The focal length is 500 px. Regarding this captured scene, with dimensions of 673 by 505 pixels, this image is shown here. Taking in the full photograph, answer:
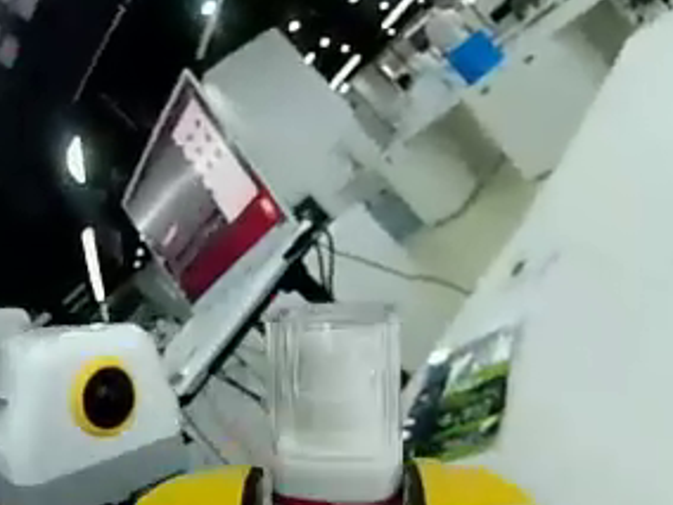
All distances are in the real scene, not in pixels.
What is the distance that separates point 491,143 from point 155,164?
357.1cm

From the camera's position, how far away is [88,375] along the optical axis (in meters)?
0.147

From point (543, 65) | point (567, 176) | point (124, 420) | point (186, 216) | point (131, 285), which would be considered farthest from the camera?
point (131, 285)

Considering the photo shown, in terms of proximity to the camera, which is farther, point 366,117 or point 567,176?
point 366,117

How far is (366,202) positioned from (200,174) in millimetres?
4001

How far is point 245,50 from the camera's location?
4.782 metres

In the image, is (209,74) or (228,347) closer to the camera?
(228,347)

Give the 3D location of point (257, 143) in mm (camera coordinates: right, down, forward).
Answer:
(-764, -1051, 4723)

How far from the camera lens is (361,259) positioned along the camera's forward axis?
6.754 ft

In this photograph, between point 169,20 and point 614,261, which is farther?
point 169,20

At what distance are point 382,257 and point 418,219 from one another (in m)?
2.228

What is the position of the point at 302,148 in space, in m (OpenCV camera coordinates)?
(-0.330, -1.007, 4.769)

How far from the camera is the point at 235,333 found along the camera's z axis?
18.57 inches

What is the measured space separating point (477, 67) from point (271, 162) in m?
2.399

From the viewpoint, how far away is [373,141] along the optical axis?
13.065ft

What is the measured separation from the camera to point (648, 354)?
0.270 metres

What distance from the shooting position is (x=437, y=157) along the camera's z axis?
3783 millimetres

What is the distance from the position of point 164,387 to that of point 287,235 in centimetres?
39.9

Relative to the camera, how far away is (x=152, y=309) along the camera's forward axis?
4.640 m

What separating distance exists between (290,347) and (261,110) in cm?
491.4

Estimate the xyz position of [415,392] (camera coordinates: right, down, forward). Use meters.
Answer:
(0.078, 0.137, 0.476)

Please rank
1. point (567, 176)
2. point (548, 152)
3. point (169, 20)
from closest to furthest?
1. point (567, 176)
2. point (548, 152)
3. point (169, 20)

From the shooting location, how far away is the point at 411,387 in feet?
1.608
